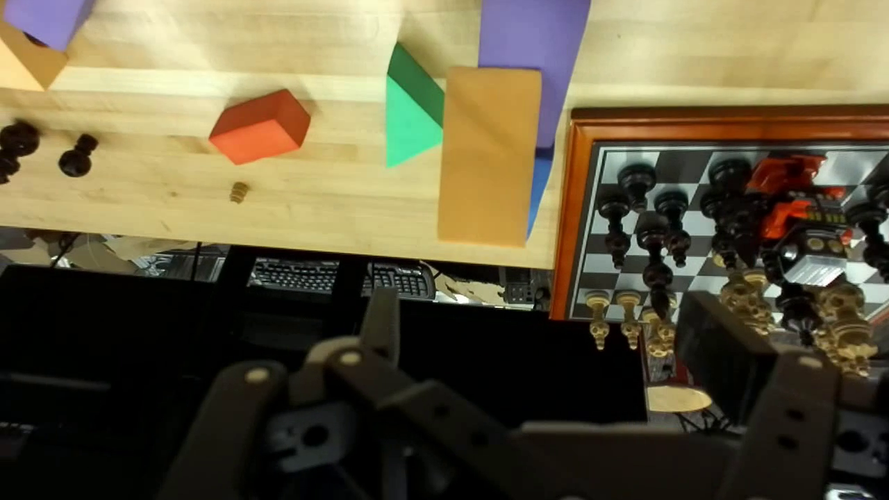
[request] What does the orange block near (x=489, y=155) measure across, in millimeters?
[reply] Roughly 38 millimeters.
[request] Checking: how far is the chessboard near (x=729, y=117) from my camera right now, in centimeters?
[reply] Looks like 37.6 centimeters.
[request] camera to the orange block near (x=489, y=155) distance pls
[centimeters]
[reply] 20.7 centimeters from the camera.
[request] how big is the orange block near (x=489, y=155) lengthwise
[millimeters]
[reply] About 71 millimeters.
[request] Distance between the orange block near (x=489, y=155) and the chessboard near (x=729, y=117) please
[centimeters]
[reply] 26.3 centimeters
